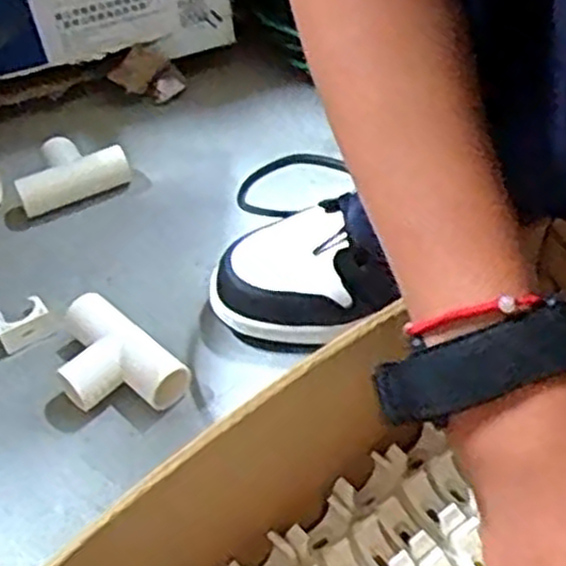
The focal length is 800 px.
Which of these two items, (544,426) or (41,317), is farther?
(41,317)

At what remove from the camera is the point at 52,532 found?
41.8 cm

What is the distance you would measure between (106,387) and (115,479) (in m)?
0.054

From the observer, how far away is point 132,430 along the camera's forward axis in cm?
45.6

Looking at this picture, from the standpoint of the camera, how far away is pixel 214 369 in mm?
481

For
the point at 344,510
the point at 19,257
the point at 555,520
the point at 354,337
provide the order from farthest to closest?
the point at 19,257 > the point at 344,510 > the point at 354,337 > the point at 555,520

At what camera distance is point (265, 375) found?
48.2 cm

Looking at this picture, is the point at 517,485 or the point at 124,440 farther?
the point at 124,440

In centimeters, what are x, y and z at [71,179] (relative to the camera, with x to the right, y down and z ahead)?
(-15.5, -7.6, 58.3)

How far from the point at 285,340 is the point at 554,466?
23.0 cm

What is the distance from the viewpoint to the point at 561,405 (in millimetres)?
265

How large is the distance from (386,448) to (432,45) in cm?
20.3

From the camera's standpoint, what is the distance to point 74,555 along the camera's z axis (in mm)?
275

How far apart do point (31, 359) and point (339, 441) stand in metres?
0.219

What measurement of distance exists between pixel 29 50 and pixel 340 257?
354 millimetres

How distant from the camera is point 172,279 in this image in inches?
21.16

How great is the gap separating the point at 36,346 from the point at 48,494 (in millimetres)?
102

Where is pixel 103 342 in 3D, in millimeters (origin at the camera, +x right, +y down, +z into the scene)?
(-105, 35, 468)

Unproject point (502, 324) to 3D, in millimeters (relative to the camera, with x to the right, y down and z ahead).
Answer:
(74, 14, 269)

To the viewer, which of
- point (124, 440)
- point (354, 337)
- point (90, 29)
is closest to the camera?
point (354, 337)

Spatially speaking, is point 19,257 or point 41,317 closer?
point 41,317

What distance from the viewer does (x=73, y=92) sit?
0.664 m

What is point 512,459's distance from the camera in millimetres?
271
